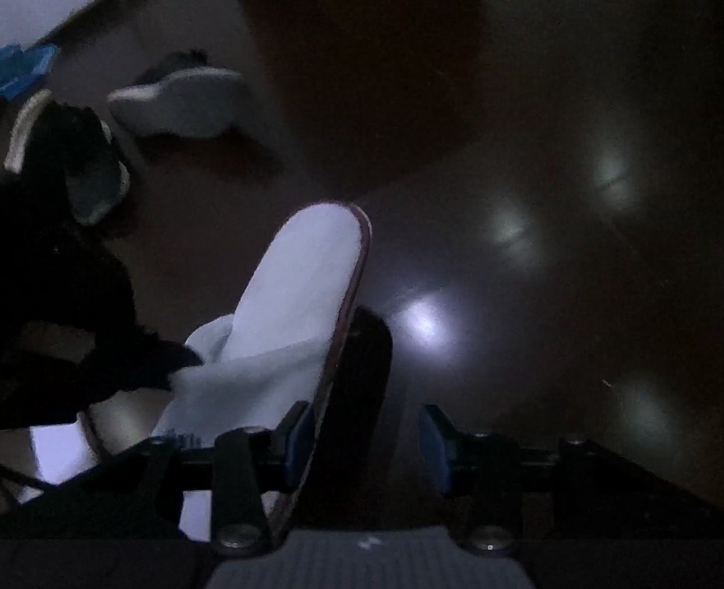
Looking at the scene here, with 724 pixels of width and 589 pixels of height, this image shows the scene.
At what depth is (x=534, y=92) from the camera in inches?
19.06

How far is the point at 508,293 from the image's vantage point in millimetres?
368

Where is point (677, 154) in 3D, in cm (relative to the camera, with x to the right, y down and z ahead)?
(38.3, -17.5, 40.5)

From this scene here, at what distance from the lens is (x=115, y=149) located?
0.527m

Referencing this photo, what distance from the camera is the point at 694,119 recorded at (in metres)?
0.425

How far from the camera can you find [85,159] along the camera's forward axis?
19.55 inches

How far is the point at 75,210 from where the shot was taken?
1.573 ft

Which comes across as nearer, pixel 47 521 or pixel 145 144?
pixel 47 521

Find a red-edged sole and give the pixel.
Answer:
(299, 318)

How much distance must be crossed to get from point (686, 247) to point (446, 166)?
0.900ft

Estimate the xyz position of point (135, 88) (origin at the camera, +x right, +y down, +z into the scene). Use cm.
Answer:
(-30.9, -28.4, 48.7)

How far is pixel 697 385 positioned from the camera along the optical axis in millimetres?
294

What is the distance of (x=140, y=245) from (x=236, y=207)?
0.129 m

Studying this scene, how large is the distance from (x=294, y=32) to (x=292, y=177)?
0.361 meters

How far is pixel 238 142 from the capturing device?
51.8 cm

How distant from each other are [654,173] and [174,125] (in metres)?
0.593

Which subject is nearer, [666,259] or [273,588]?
[273,588]

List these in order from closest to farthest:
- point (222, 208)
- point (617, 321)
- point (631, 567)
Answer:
point (631, 567) → point (617, 321) → point (222, 208)

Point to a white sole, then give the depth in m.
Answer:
(184, 97), 0.460 m
